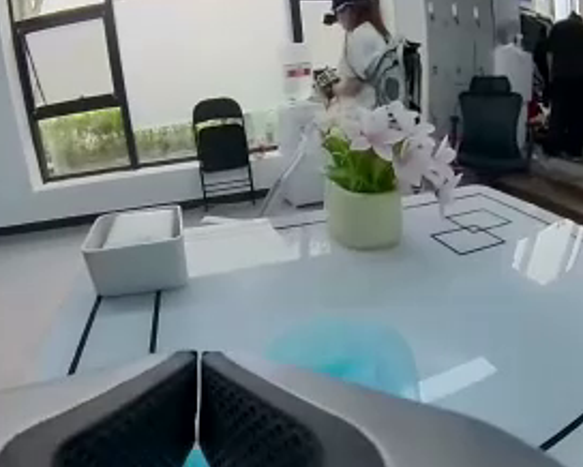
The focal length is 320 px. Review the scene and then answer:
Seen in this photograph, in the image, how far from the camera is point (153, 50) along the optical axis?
7.991 ft

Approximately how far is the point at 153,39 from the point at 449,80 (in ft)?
8.867

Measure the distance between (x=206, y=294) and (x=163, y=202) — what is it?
103.81 inches

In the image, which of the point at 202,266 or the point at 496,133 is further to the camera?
the point at 496,133

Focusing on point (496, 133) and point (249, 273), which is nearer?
point (249, 273)

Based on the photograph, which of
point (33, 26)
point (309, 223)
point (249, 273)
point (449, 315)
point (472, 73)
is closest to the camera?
point (449, 315)

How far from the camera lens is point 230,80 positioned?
2.788m

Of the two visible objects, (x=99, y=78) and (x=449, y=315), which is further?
(x=99, y=78)

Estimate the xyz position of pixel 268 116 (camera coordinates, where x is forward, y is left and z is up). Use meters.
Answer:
(3.055, 0.190, 1.138)

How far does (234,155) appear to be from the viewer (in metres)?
2.728

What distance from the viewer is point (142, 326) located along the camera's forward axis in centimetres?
32.2

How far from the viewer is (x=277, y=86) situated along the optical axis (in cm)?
296.9

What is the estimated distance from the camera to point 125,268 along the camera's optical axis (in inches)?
13.86

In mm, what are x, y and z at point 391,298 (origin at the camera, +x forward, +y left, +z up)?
(374, -113, -74)

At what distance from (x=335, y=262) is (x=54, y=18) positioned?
324.2 centimetres

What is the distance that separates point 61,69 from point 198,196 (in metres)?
1.776

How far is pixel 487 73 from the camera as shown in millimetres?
2865

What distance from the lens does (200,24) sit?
8.207ft

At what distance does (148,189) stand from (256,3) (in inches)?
80.12

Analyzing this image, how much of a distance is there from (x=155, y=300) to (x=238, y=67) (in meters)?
2.925

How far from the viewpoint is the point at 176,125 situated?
2.774 m

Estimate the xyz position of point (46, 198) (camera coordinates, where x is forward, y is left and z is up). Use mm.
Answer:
(2335, 2165, 281)

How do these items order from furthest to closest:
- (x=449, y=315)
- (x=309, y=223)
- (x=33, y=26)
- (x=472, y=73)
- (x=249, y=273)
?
(x=472, y=73)
(x=33, y=26)
(x=309, y=223)
(x=249, y=273)
(x=449, y=315)
